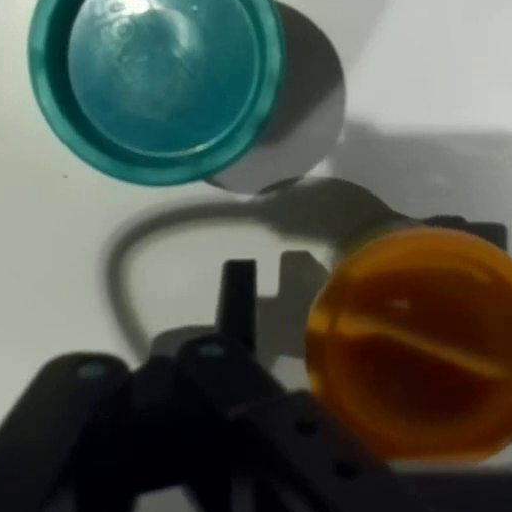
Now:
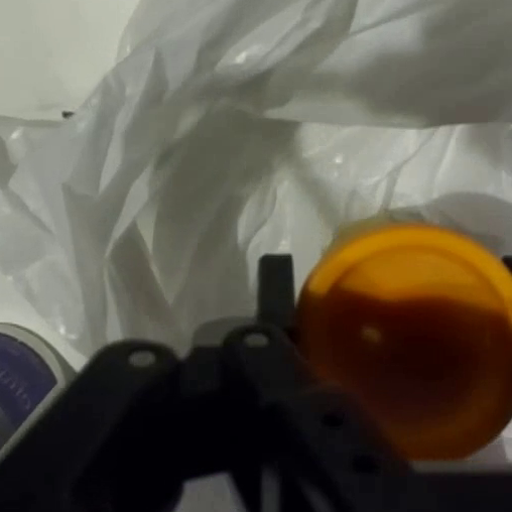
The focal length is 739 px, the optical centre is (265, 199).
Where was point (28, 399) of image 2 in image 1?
out of view
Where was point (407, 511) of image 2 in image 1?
on the gripper
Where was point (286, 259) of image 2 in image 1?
on the gripper
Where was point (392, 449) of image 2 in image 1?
on the gripper
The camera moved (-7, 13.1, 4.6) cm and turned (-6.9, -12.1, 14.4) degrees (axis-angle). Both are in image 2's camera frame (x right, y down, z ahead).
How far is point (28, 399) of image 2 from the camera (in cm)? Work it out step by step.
In image 1: out of view, so can't triangulate
Depth by eye ≈ 23.8 cm
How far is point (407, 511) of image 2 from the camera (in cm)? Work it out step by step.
In image 1: it moves with the camera, so can't triangulate
Depth by eye ≈ 7.7 cm
